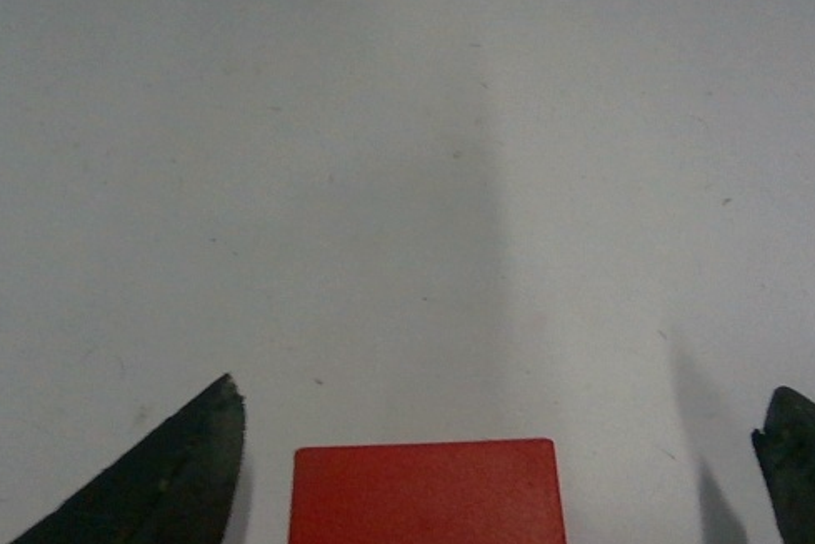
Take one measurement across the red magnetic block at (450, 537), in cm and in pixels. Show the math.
Actual size ≈ 3.3 cm
Endpoints: (290, 537), (564, 537)
Apparent size = 564 − 290 = 274 px
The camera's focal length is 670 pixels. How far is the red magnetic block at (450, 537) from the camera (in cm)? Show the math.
Distance = focal length × actual size / apparent size = 670 × 3.3 / 274 = 8.1 cm
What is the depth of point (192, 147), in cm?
16.3
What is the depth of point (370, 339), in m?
0.133
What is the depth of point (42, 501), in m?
0.115
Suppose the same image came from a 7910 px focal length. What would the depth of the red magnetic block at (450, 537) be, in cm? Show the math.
Distance = focal length × actual size / apparent size = 7910 × 3.3 / 274 = 95.3 cm
